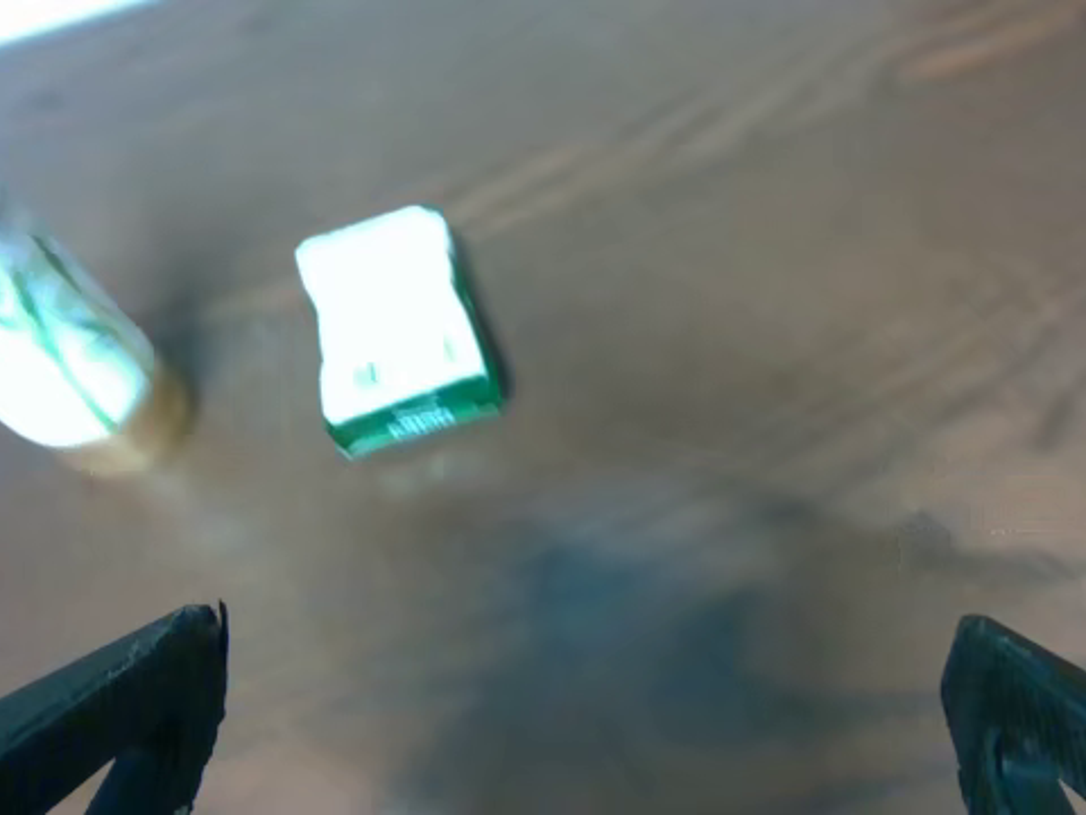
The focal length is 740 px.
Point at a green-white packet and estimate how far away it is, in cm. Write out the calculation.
Pixel: (410, 363)
Edges: (322, 350), (474, 304)
Size in the image = √((474 − 322)² + (350 − 304)²) = 159 px
Physical size ≈ 5.3 cm
Depth = focal length × physical size ÷ size in the image = 740 × 5.3 ÷ 159 = 24.7 cm
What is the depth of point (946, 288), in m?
0.262
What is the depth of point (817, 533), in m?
0.215
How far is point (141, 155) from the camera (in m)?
0.382
